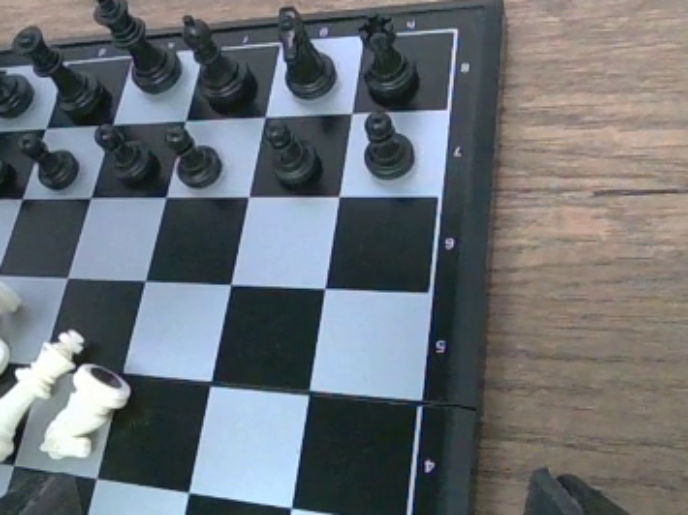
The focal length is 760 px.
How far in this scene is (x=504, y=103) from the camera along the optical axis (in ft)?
0.86

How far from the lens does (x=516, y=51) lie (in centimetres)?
26.9

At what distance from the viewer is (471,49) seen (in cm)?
25.5

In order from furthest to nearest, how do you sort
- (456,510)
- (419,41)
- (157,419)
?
(419,41) > (157,419) > (456,510)

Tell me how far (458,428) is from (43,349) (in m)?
0.13

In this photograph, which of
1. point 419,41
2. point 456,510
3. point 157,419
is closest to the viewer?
point 456,510

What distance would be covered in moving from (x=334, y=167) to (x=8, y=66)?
164 mm

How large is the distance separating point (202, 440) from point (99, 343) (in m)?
0.05

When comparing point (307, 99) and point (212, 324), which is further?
point (307, 99)

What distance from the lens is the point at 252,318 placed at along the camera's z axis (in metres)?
0.23

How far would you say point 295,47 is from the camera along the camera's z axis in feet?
0.80

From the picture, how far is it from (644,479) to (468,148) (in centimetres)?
10.7

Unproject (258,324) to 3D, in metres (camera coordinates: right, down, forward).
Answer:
(-0.027, 0.021, 0.233)

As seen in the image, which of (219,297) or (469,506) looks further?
(219,297)

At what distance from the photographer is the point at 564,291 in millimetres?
230

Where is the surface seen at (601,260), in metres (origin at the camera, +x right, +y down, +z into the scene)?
(0.076, 0.001, 0.231)

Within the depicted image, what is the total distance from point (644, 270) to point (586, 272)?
1.6cm

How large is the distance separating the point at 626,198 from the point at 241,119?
0.427ft

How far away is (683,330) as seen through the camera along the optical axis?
8.53 inches

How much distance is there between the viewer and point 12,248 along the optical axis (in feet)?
0.89

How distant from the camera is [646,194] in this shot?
0.23 m

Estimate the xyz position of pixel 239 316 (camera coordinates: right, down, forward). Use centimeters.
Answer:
(-3.3, 1.8, 23.5)

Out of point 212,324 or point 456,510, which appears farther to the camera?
point 212,324
